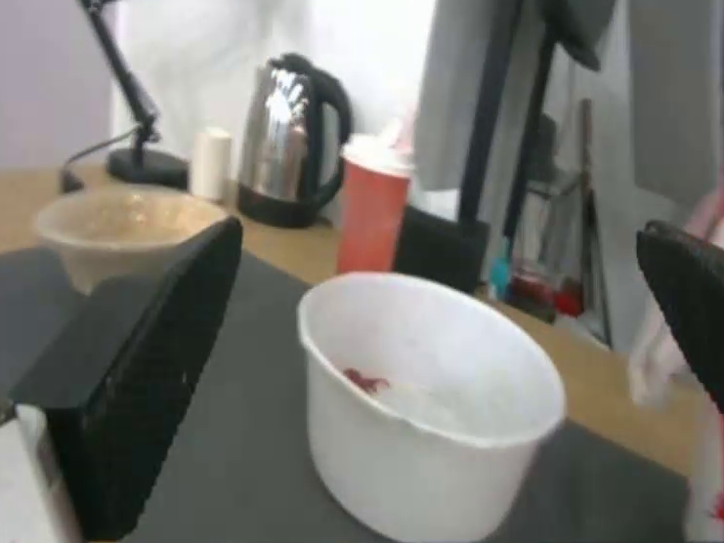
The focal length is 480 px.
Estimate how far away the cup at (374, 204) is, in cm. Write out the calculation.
True size ≈ 7.0 cm
Opposite edges: (344, 203), (404, 206)
Size in pixels = sqrt((404 - 344)^2 + (206 - 203)^2) = 60 px
Distance = focal length * true size / size in pixels = 480 * 7.0 / 60 = 56.0 cm
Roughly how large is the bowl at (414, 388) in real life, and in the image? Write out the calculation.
True size ≈ 22.4 cm
Opposite edges: (344, 507), (469, 297)
Size in pixels = sqrt((469 - 344)^2 + (507 - 297)^2) = 244 px
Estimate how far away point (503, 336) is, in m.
0.49
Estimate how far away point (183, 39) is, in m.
1.12
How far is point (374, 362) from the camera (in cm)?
51.8
